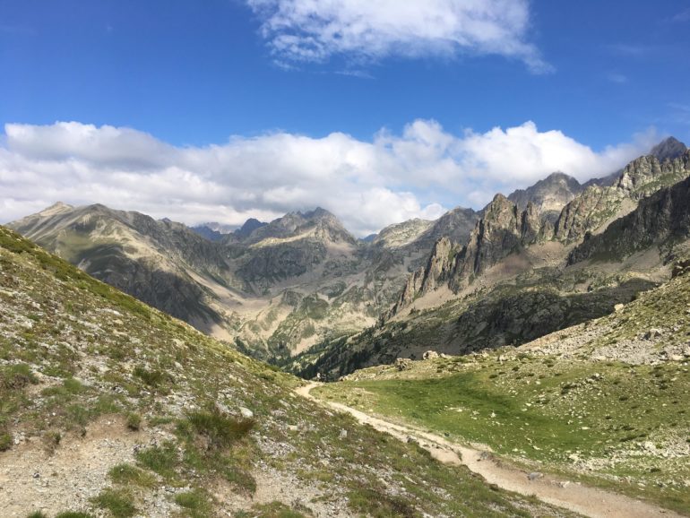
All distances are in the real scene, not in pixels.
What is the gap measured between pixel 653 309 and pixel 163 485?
72092 mm

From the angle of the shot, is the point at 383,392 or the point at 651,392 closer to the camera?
the point at 651,392

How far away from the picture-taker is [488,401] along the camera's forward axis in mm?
53000

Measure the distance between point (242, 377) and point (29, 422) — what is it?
21369mm

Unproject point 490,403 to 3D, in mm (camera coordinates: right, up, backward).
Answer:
(18575, -18461, -52031)

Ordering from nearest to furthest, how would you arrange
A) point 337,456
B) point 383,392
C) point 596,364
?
point 337,456
point 596,364
point 383,392

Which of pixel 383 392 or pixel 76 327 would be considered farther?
pixel 383 392

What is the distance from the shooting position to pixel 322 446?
28.0 metres

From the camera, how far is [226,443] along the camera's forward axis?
74.1 ft

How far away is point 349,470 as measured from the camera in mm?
25641

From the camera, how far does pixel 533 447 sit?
40.7 metres

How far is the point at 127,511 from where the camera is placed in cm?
1490

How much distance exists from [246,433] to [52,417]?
10036 mm

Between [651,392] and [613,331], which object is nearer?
[651,392]

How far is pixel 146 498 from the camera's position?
1612 centimetres

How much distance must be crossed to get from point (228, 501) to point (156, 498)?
3.22 metres

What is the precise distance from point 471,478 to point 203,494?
2292 cm

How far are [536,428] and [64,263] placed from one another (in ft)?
199

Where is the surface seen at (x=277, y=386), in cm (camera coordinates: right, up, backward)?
(-713, -1346, -4300)

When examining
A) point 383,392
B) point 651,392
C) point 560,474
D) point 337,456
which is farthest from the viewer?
point 383,392

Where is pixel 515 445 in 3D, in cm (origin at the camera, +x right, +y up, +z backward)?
(1751, -1917, -4184)

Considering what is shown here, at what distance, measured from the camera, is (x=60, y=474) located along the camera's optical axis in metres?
15.9

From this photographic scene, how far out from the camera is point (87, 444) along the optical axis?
715 inches
